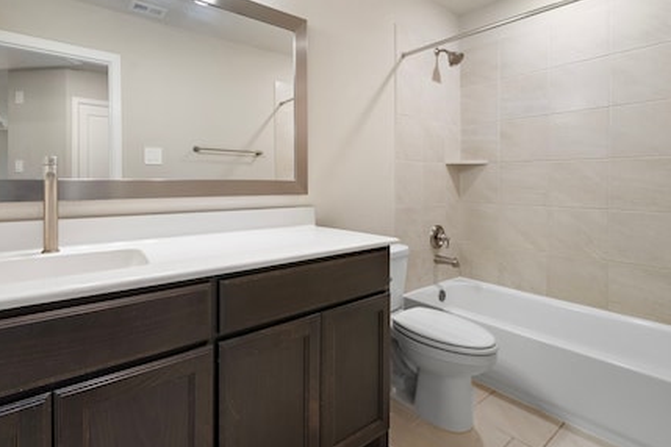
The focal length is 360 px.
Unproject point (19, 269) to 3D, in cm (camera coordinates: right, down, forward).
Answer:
(-89, 13, 92)

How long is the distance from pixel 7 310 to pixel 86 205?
63 cm

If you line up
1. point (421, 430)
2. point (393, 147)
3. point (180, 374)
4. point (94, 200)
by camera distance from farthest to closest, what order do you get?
point (393, 147)
point (421, 430)
point (94, 200)
point (180, 374)

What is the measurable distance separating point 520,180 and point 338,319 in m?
1.82

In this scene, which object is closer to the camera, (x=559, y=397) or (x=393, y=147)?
(x=559, y=397)

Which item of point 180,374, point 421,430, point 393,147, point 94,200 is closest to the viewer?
point 180,374

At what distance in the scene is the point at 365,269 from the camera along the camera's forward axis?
132 cm

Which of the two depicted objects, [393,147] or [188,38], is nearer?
[188,38]

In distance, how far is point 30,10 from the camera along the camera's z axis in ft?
3.18

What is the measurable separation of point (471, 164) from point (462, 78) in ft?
2.13

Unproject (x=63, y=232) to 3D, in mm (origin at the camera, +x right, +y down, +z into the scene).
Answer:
(-896, 25, 1073)

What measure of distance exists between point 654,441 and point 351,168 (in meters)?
1.63

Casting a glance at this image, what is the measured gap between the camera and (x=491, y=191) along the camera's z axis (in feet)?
8.59

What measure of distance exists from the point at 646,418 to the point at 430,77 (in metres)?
2.00

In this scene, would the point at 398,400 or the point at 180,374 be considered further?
the point at 398,400

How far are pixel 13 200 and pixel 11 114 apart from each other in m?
0.28

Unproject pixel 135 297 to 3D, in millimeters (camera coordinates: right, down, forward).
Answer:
(-457, 162, 776)

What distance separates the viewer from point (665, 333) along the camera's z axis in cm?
204

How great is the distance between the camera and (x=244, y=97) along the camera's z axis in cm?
152

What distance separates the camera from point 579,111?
2205mm

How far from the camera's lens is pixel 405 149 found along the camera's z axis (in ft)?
7.53

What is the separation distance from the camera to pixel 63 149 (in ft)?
3.51

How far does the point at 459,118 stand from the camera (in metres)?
2.70
